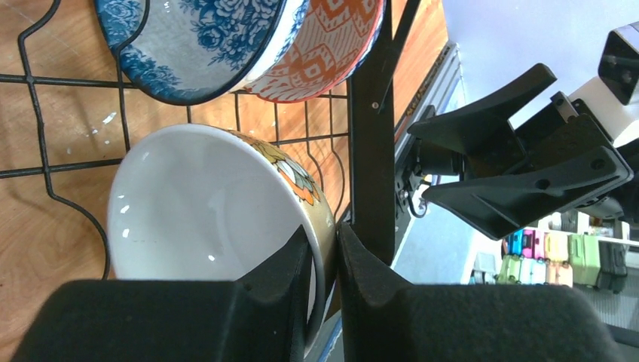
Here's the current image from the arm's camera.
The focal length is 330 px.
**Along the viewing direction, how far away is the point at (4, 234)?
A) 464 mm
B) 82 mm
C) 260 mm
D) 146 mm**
D

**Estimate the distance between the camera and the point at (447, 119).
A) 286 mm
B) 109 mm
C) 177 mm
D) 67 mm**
A

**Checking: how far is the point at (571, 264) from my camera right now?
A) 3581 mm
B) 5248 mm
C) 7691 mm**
A

